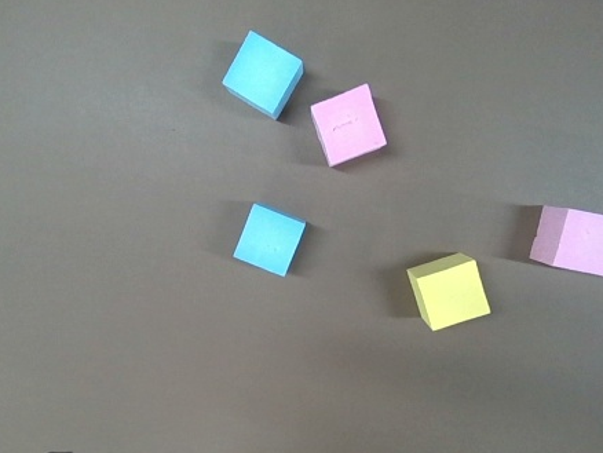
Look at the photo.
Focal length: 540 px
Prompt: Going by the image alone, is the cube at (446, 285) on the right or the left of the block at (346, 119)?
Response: Right.

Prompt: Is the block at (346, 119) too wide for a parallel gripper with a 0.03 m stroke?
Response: Yes.

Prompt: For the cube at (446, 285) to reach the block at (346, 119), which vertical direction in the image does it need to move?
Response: Up.

